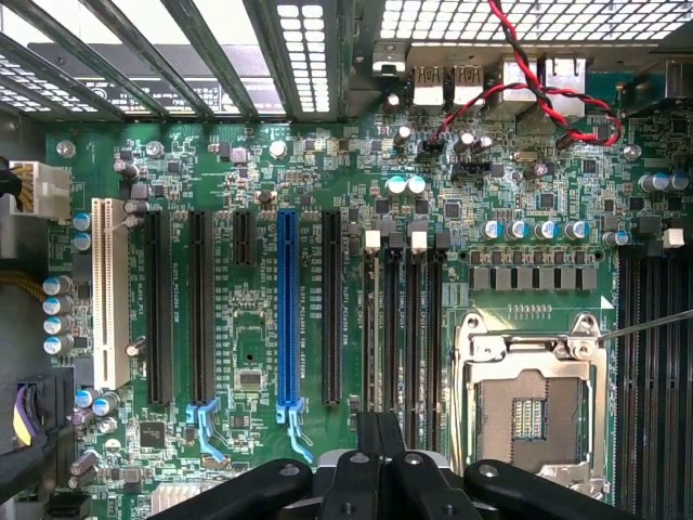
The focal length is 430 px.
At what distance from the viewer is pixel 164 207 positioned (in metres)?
0.203

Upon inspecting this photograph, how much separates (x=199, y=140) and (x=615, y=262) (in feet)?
0.690

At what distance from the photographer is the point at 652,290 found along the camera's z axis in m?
0.205

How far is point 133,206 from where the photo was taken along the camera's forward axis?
19.2cm

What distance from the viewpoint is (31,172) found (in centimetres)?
17.7

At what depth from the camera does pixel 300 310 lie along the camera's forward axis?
206mm

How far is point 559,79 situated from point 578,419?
15.8 centimetres

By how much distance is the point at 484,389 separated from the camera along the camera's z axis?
0.205 meters

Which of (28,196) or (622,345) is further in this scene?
(622,345)

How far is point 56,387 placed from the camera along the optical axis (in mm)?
192

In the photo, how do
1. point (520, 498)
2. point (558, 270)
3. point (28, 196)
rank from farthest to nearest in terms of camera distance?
1. point (558, 270)
2. point (28, 196)
3. point (520, 498)

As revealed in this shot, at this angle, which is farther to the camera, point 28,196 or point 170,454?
point 170,454

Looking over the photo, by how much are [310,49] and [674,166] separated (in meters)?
0.189

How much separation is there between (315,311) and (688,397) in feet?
0.616

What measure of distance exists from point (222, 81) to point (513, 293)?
15.9 cm

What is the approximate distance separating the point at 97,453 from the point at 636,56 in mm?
303

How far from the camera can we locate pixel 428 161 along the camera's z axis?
0.673ft

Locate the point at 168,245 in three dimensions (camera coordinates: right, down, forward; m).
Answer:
(-0.085, -0.009, 0.203)

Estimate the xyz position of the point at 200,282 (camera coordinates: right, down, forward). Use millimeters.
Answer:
(-67, 8, 197)

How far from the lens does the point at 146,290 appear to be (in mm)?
199

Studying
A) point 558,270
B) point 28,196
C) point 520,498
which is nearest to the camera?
point 520,498

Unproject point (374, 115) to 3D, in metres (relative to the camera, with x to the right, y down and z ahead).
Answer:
(0.014, -0.072, 0.204)
